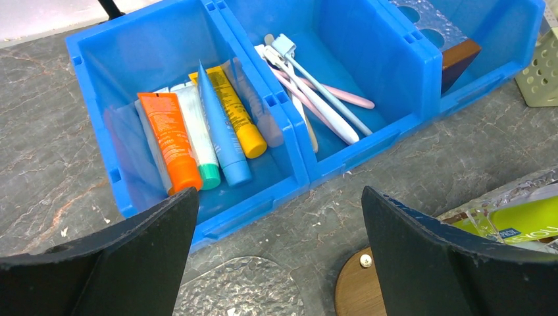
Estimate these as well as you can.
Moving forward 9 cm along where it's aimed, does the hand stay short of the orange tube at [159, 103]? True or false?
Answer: True.
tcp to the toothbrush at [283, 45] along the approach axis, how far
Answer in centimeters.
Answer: Around 26.6 cm.
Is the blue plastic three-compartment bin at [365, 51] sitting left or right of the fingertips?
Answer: Right.
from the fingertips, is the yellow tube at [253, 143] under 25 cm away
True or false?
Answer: True.
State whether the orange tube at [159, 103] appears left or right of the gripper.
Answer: Left.
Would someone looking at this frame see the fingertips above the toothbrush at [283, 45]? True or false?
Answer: False.
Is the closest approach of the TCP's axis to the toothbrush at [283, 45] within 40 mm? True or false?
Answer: False.
